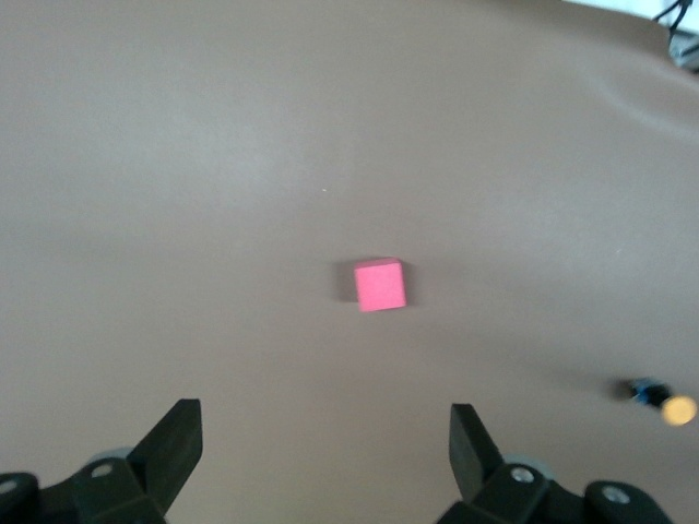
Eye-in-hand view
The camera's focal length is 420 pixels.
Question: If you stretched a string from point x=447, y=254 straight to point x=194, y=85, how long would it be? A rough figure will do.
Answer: Taking depth into account, point x=447, y=254 and point x=194, y=85 are 43 cm apart.

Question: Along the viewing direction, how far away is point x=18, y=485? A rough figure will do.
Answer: The distance between the lens and point x=18, y=485 is 10 cm.

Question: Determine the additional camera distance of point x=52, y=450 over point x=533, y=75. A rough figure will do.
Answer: The depth of point x=52, y=450 exceeds that of point x=533, y=75 by 10 cm.

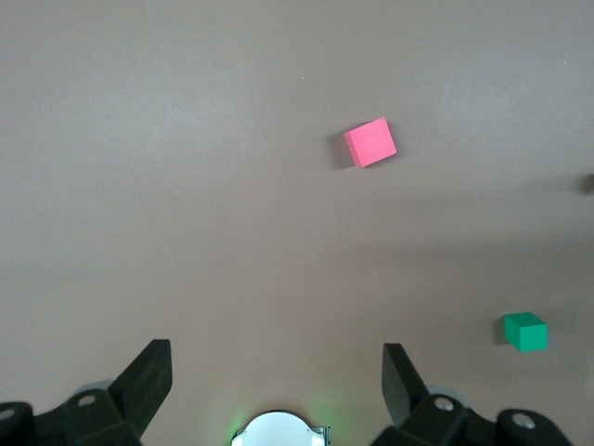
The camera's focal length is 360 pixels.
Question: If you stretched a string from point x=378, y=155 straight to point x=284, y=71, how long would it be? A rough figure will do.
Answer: Taking depth into account, point x=378, y=155 and point x=284, y=71 are 21 cm apart.

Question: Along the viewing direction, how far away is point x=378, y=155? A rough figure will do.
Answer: The distance between the lens and point x=378, y=155 is 56 cm.

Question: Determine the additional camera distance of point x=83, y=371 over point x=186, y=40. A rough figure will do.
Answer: The depth of point x=83, y=371 exceeds that of point x=186, y=40 by 12 cm.

